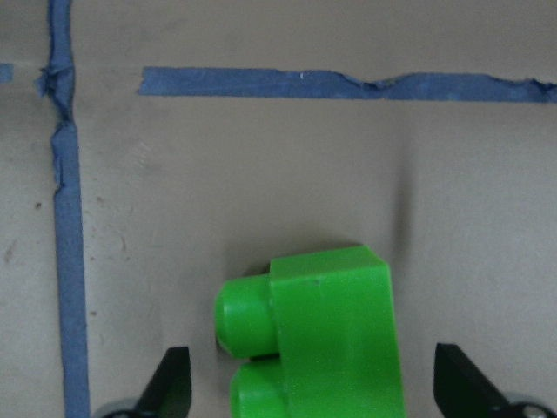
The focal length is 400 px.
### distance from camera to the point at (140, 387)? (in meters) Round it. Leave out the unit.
0.16

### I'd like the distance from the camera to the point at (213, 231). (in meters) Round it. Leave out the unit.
0.15

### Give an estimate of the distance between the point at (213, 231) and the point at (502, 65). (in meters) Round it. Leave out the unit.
0.12

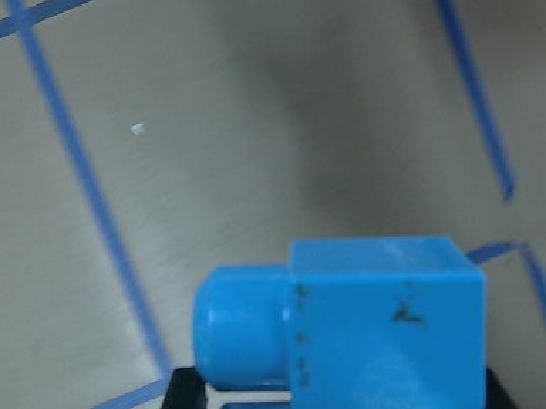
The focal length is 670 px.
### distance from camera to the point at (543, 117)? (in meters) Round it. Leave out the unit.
0.41

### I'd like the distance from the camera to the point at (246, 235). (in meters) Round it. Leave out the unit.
0.42

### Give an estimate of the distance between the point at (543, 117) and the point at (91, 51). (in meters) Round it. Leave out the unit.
0.28

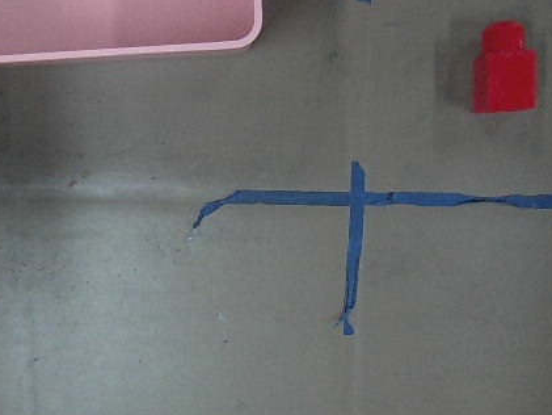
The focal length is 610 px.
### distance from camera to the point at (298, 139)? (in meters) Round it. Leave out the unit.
0.43

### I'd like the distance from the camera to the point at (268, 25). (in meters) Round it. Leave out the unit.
0.42

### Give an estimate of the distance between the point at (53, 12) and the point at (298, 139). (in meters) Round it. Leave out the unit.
0.19

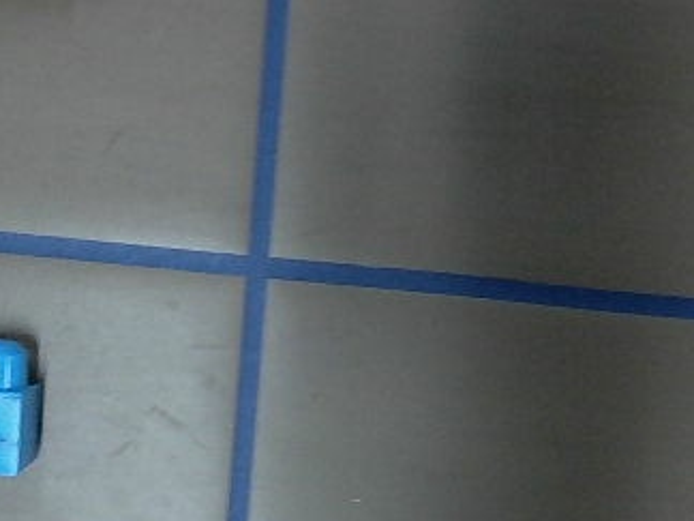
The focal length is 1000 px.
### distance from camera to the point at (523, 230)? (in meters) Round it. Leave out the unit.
0.46

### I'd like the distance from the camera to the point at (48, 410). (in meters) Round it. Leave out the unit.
0.46

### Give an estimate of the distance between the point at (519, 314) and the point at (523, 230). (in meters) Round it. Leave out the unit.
0.04

